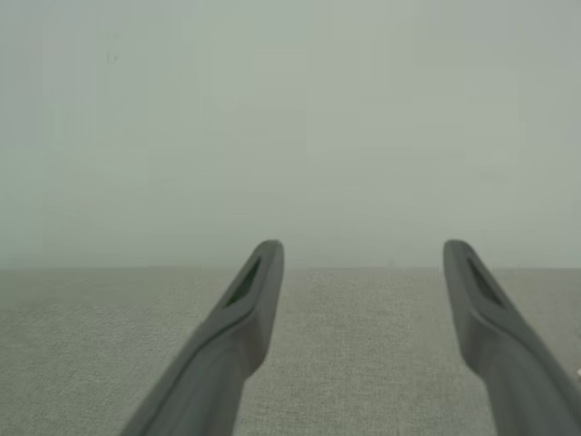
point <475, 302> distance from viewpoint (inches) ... 3.1
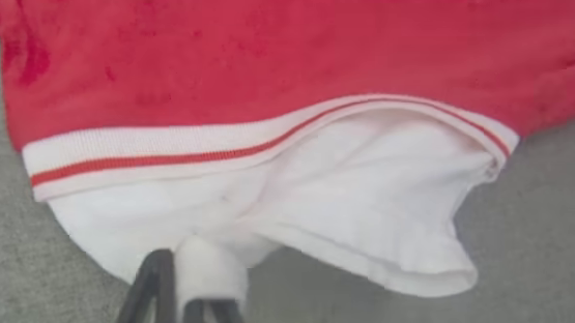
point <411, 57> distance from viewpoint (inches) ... 8.9
